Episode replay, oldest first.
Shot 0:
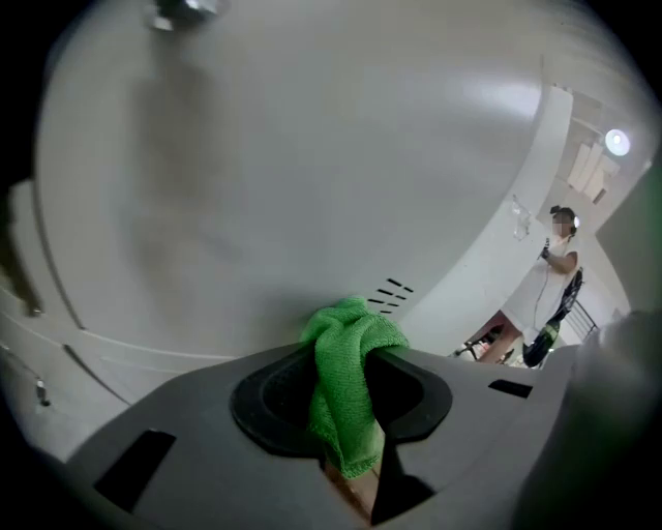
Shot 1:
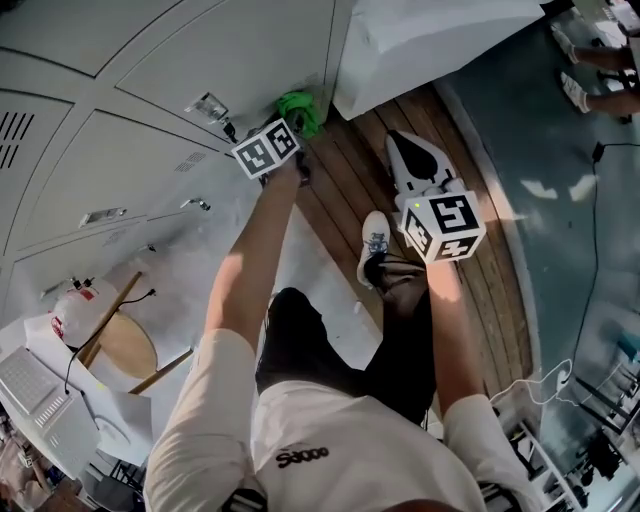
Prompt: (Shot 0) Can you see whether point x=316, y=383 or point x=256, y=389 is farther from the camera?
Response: point x=316, y=383

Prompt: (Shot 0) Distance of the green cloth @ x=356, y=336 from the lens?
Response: 2.7 inches

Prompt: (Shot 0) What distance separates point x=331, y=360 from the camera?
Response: 2.5 inches

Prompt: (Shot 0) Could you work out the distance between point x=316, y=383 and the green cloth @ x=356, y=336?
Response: 1.3 inches

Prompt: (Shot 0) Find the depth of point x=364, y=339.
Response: 2.7 inches

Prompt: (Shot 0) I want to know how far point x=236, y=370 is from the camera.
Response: 1.7 inches

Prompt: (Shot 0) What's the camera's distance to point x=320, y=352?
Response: 2.6 inches

